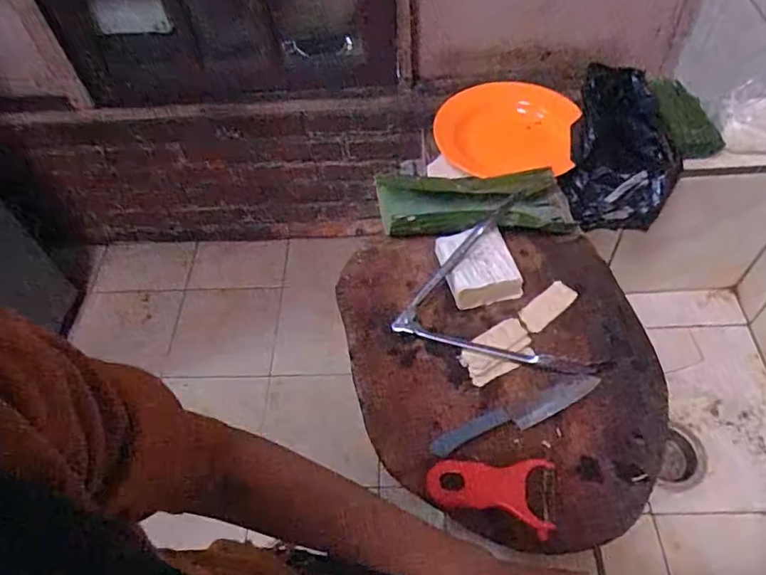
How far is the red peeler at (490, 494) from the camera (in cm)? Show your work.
Endpoints: (429, 469), (552, 468)
True span ≈ 11.0 cm
Span in pixels = √((552 − 429)² + (469 − 468)²) = 123 px
Focal length ≈ 560 px
Distance = focal length × true span / span in pixels = 560 × 11.0 / 123 = 50.1 cm
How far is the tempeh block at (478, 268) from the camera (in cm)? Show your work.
Endpoints: (446, 280), (516, 263)
True span ≈ 8.0 cm
Span in pixels = √((516 − 446)² + (280 − 263)²) = 72 px
Distance = focal length × true span / span in pixels = 560 × 8.0 / 72 = 62.2 cm
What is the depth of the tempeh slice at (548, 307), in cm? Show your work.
Endpoints: (527, 329), (574, 289)
True span ≈ 6.7 cm
Span in pixels = √((574 − 527)² + (329 − 289)²) = 62 px
Distance = focal length × true span / span in pixels = 560 × 6.7 / 62 = 60.5 cm
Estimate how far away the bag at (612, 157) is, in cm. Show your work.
Endpoints: (620, 67), (620, 229)
True span ≈ 21.7 cm
Span in pixels = 229 − 67 = 162 px
Distance = focal length × true span / span in pixels = 560 × 21.7 / 162 = 75.0 cm
